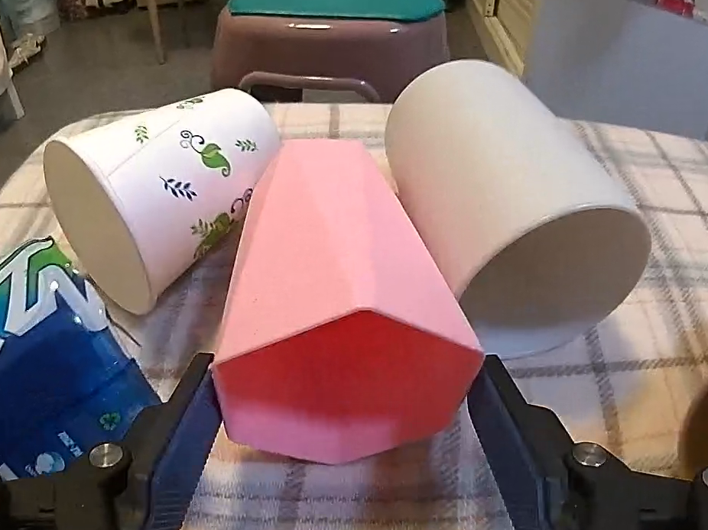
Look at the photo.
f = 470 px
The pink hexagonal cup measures 0.059 metres across.
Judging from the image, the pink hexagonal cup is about 0.083 metres long.
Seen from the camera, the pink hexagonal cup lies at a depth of 0.097 metres.
